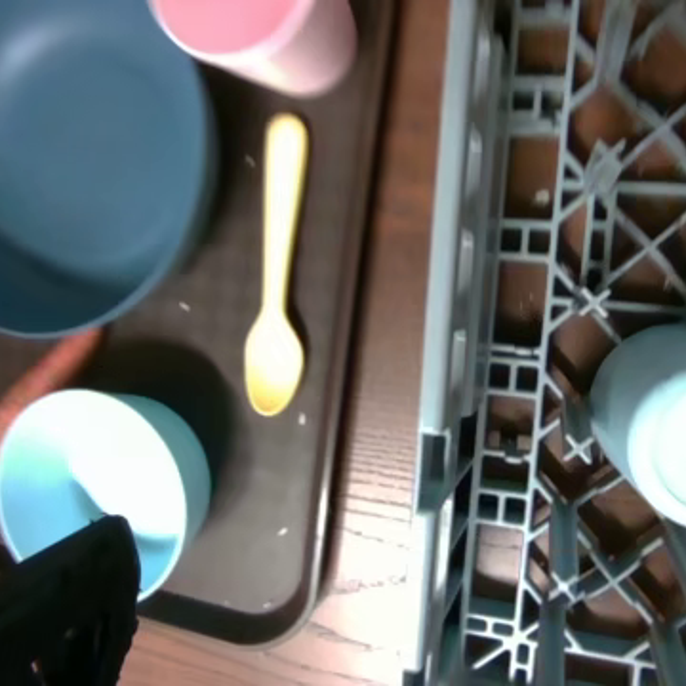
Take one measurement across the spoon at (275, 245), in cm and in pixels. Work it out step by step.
Physical size ~ 16.1 cm
Edges: (273, 414), (278, 115)
Size in the image = sqrt((278 - 273)**2 + (414 - 115)**2) = 299 px
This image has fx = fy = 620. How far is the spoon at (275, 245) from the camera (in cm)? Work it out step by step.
Distance = focal length * physical size / size in the image = 620 * 16.1 / 299 = 33.4 cm
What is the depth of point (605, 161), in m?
0.279
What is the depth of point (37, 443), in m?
0.349
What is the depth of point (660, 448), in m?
0.203
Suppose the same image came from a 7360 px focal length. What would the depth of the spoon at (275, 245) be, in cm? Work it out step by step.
Distance = focal length * physical size / size in the image = 7360 * 16.1 / 299 = 396.3 cm
